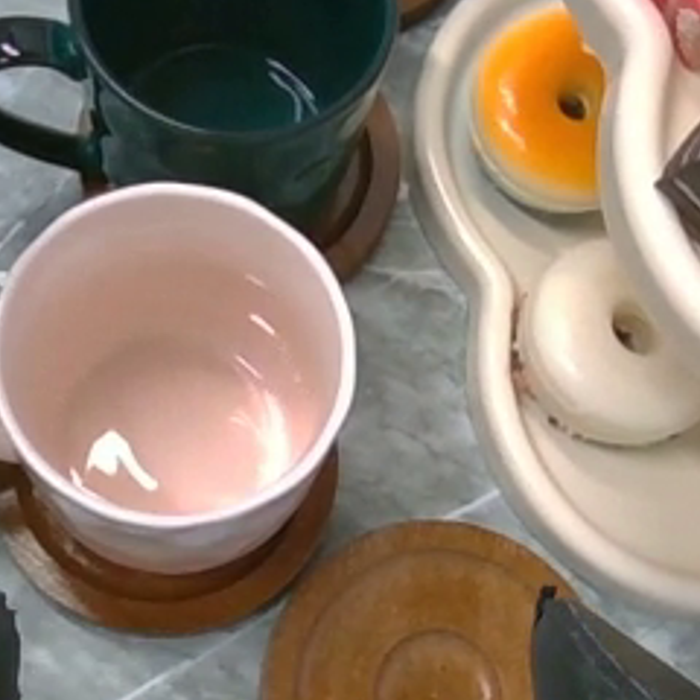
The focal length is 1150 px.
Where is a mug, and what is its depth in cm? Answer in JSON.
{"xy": [164, 371], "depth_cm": 36.1}
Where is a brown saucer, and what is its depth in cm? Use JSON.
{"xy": [398, 660], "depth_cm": 35.6}
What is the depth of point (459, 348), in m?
0.39
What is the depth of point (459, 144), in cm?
39.6
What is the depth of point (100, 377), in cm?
35.7
